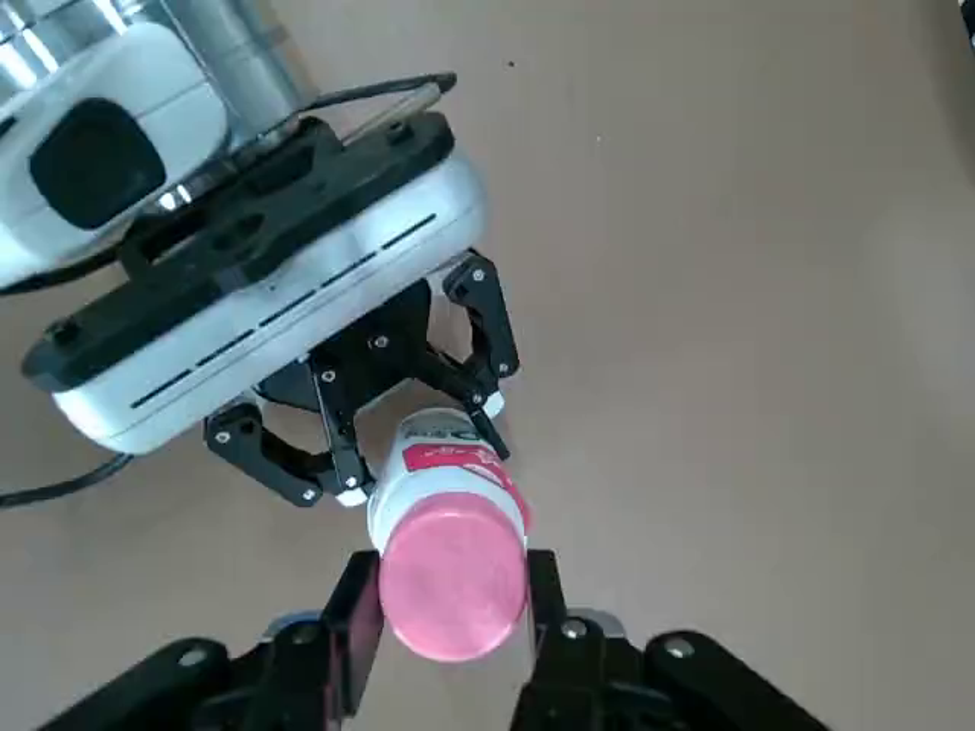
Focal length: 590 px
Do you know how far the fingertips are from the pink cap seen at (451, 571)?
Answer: 1.3 cm.
